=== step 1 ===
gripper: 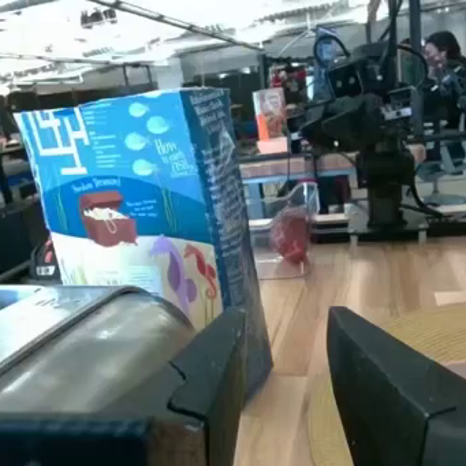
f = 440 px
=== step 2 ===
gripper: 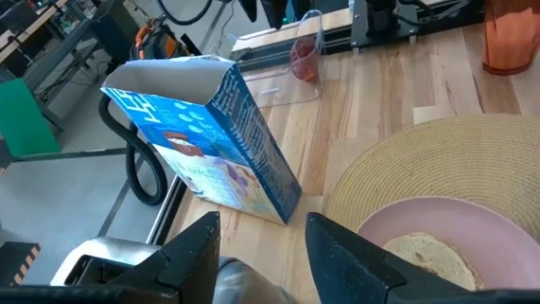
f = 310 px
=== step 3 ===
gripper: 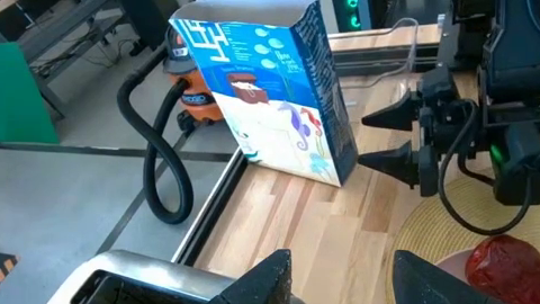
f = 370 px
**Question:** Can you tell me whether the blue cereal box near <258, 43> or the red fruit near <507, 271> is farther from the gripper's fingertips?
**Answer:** blue cereal box

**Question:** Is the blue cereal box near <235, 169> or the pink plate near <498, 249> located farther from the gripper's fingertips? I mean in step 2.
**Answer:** pink plate

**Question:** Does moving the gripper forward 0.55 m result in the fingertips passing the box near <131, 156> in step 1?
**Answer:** Yes

